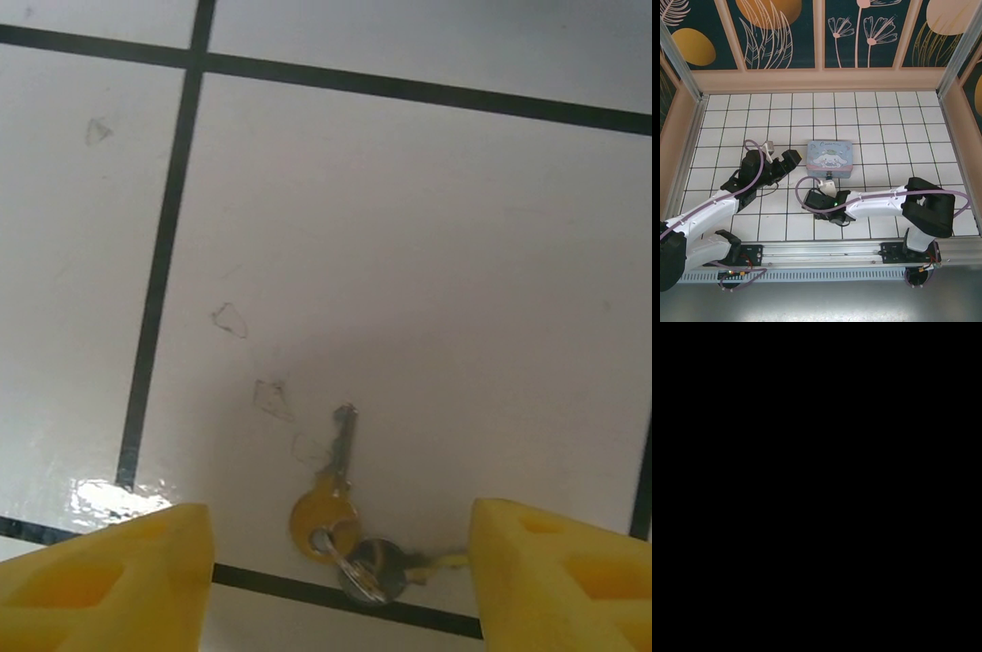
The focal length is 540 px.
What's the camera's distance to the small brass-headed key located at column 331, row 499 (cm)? 10.4
